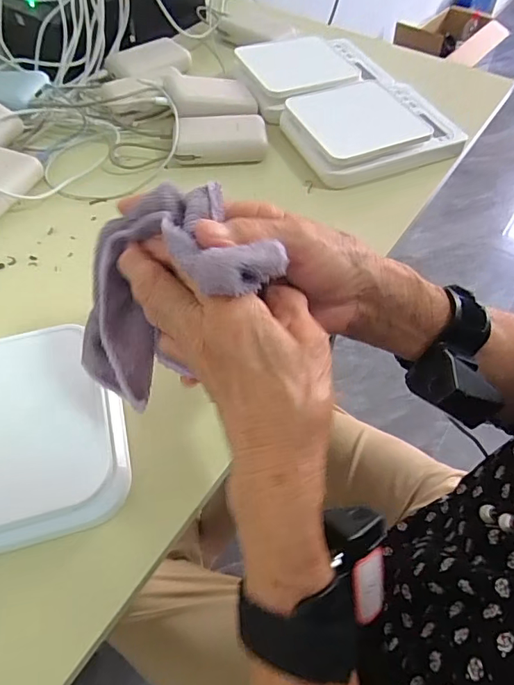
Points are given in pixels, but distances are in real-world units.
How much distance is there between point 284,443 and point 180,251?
10.5 cm

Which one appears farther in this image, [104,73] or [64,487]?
[104,73]

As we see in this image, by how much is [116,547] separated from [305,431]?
6.48 inches

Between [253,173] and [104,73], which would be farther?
[104,73]

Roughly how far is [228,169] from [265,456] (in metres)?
0.38

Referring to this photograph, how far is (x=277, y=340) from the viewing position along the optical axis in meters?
0.22

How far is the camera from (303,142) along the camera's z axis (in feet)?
1.67

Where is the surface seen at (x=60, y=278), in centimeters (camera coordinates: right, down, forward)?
(-17.6, -5.8, 41.4)

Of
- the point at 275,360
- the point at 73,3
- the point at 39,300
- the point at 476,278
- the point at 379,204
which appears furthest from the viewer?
the point at 476,278

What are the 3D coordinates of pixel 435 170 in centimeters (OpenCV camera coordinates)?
(19.7, -19.0, 50.9)

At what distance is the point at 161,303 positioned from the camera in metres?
0.25

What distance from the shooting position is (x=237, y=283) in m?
0.22

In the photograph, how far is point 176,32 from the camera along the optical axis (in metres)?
0.65

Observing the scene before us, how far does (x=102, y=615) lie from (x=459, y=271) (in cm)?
140.5

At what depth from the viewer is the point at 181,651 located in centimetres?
48.4

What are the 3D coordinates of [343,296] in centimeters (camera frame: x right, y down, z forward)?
(5.1, -2.7, 27.4)

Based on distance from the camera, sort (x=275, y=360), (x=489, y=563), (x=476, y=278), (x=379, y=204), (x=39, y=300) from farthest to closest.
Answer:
(x=476, y=278) > (x=379, y=204) > (x=39, y=300) > (x=489, y=563) > (x=275, y=360)

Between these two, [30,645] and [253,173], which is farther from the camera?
[253,173]

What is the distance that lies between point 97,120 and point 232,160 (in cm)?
17.1

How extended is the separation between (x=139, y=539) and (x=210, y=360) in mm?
142

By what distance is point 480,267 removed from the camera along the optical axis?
1.43m

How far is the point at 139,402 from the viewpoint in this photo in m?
0.28

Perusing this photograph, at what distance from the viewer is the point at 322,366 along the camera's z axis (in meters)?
0.23
